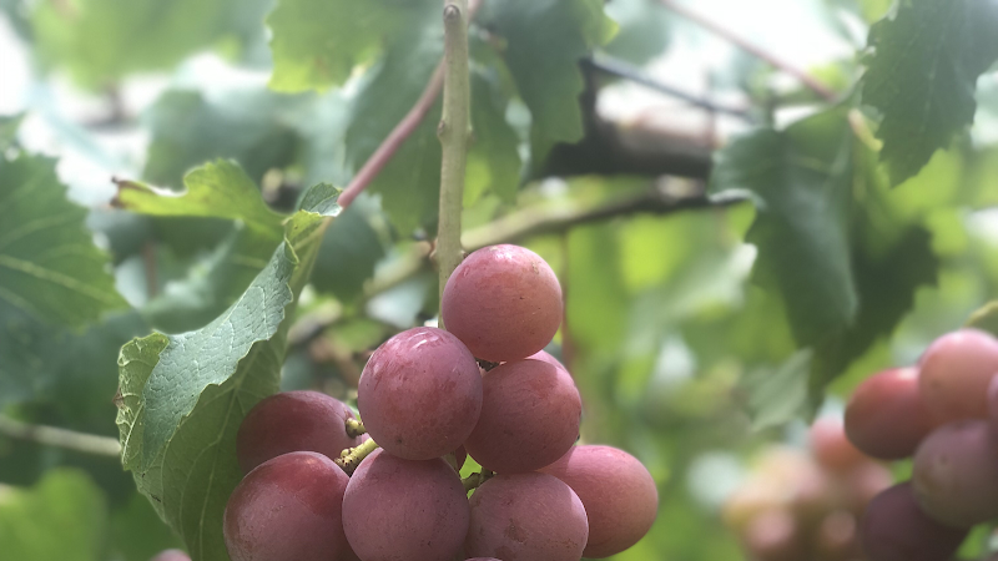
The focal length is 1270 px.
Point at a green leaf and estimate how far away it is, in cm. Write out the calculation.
Position in the image: (799, 218)
Edge pixels: (784, 131), (821, 338)
Size in the image = sqrt((821 - 784)^2 + (338 - 131)^2) = 210 px
Actual size: about 6.5 cm
Depth = focal length * actual size / size in the image = 1270 * 6.5 / 210 = 39.3 cm
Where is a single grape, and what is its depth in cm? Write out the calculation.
Position in the image: (421, 394)
Edge pixels: (402, 456), (438, 329)
Size in the image = sqrt((438 - 402)^2 + (456 - 329)^2) = 132 px
Actual size: about 2.7 cm
Depth = focal length * actual size / size in the image = 1270 * 2.7 / 132 = 26.0 cm
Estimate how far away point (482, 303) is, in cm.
26.8
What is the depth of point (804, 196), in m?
0.402
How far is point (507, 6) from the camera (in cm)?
39.1
